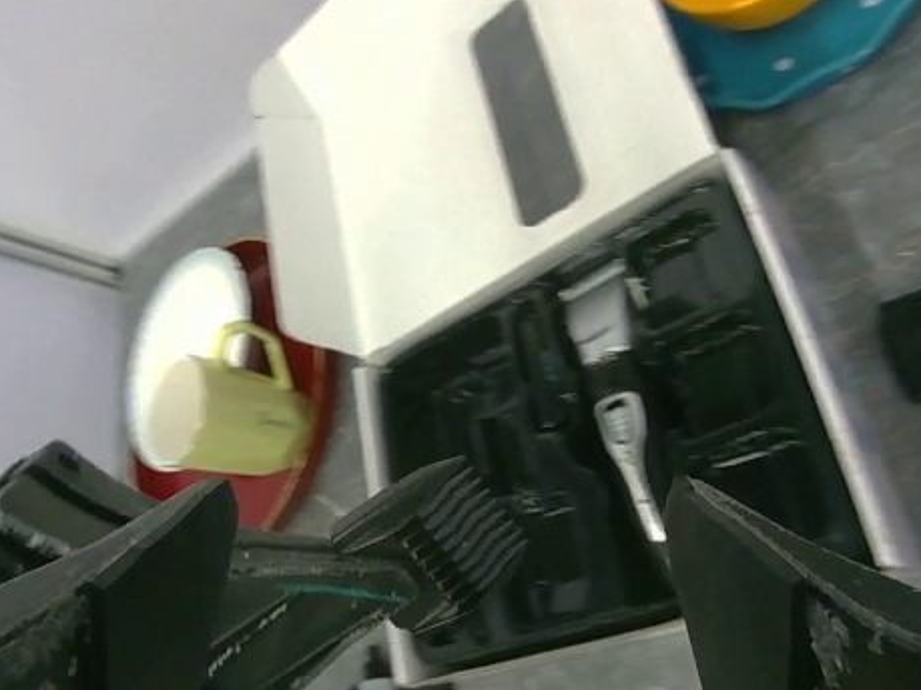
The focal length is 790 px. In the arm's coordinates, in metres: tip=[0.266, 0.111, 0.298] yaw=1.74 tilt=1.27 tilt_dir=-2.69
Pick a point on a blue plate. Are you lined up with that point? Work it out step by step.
Blue plate: at (769, 67)
Going straight down, the gripper lands at: (879, 567)
Offset right in the image ≈ -0.012 m
Offset up in the image ≈ 0.267 m
Image right, in the arm's axes = (cos(yaw), sin(yaw)) = (cos(1.74), sin(1.74)) = (-0.168, 0.986)
Image up, in the arm's axes = (-sin(yaw), cos(yaw)) = (-0.986, -0.168)
Move = offset right × image right + offset up × image up = -0.012 × (-0.168, 0.986) + 0.267 × (-0.986, -0.168) = (-0.261, -0.057) m
Target = tip + move = (0.266, 0.111) + (-0.261, -0.057) = (0.005, 0.054) m
Distance to move = √((-0.261)² + (-0.057)²) = 0.267 m
Lined up (within 0.02 m)? 0.267 ≥ 0.02, so no
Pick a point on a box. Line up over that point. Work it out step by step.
Box: at (484, 125)
Going straight down, the gripper lands at: (879, 567)
Offset right in the image ≈ -0.165 m
Offset up in the image ≈ 0.272 m
Image right, in the arm's axes = (cos(yaw), sin(yaw)) = (cos(1.74), sin(1.74)) = (-0.168, 0.986)
Image up, in the arm's axes = (-sin(yaw), cos(yaw)) = (-0.986, -0.168)
Move = offset right × image right + offset up × image up = -0.165 × (-0.168, 0.986) + 0.272 × (-0.986, -0.168) = (-0.240, -0.208) m
Target = tip + move = (0.266, 0.111) + (-0.240, -0.208) = (0.026, -0.097) m
Distance to move = √((-0.240)² + (-0.208)²) = 0.318 m
Lined up already (within 0.02 m)? 0.318 ≥ 0.02, so no
